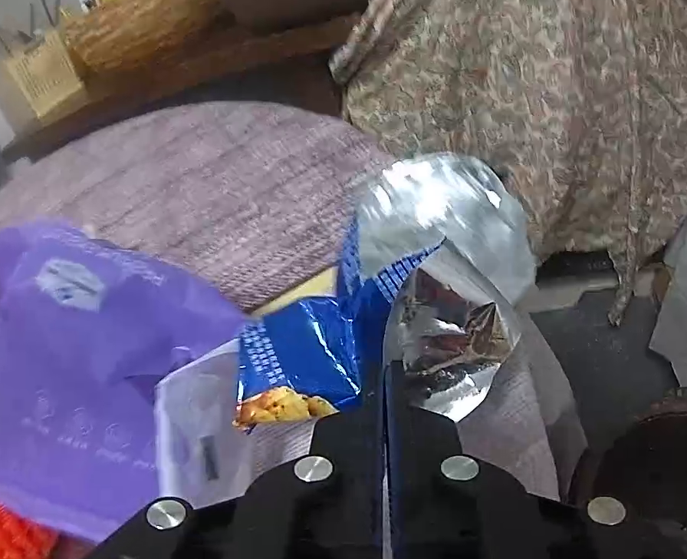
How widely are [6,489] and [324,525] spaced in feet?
0.40

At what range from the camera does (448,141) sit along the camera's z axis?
0.63m

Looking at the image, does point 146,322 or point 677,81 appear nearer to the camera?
point 146,322

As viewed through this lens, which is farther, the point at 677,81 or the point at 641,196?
the point at 641,196

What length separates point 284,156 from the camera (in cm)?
30.0

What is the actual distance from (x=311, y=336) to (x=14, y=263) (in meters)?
0.12

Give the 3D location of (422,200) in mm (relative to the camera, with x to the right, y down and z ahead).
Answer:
(28, -28, 166)

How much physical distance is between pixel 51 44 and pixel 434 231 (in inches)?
38.89

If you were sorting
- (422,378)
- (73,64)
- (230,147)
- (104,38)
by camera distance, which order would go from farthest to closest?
(73,64)
(104,38)
(230,147)
(422,378)

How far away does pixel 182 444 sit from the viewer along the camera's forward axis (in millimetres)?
133

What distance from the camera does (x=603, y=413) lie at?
71.5cm

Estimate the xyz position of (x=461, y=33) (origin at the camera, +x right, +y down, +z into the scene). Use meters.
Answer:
(0.143, -0.304, 0.515)

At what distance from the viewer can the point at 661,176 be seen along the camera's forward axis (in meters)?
0.61

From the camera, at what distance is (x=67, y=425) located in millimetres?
135

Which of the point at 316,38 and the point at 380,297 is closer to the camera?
the point at 380,297

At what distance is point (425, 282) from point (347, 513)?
0.250 ft

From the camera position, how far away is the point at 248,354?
0.14 meters

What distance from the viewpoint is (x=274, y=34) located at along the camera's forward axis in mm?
571

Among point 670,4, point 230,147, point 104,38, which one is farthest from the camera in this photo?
point 104,38

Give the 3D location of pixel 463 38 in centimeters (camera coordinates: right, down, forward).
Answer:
(14.6, -30.0, 52.0)

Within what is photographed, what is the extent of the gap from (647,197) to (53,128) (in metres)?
1.04

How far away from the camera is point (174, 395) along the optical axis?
0.476 feet

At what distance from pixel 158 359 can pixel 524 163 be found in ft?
1.96
